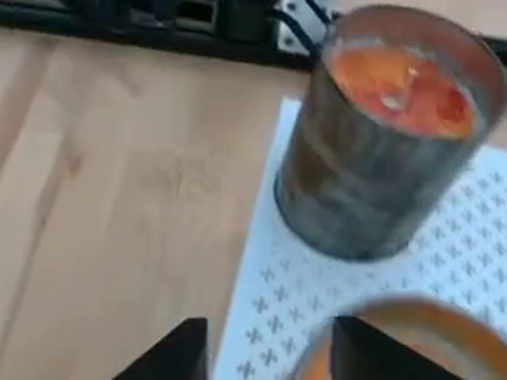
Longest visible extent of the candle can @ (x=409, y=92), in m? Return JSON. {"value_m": 0.116}
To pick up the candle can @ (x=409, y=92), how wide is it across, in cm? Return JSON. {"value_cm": 6.8}
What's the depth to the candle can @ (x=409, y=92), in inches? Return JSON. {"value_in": 9.2}
